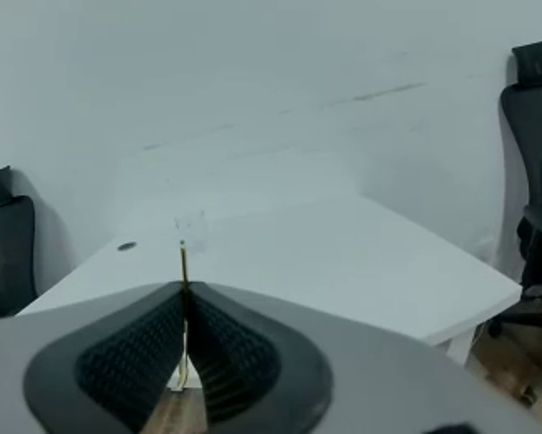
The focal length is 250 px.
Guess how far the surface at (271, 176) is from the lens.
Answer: around 83.9 centimetres
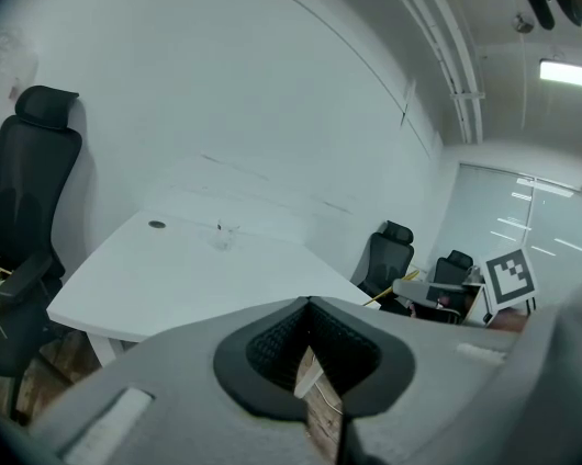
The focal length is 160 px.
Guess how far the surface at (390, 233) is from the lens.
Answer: around 143.9 centimetres
